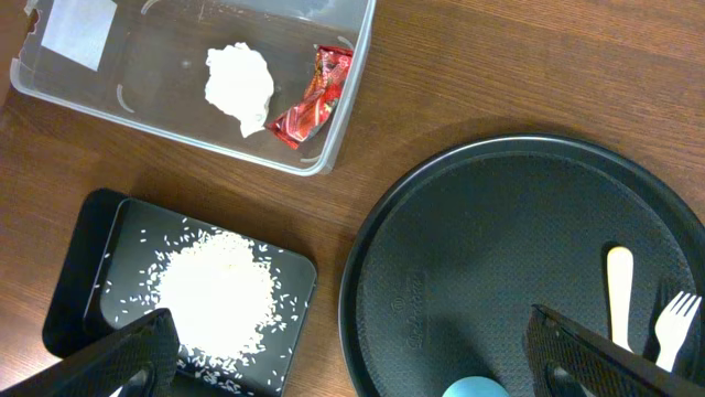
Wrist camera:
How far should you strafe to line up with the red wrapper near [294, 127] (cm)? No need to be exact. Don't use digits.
Six centimetres left.
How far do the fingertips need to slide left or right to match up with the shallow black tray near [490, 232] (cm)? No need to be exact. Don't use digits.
Fourteen centimetres right.
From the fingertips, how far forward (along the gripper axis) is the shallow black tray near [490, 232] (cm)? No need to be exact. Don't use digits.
Twenty-five centimetres.
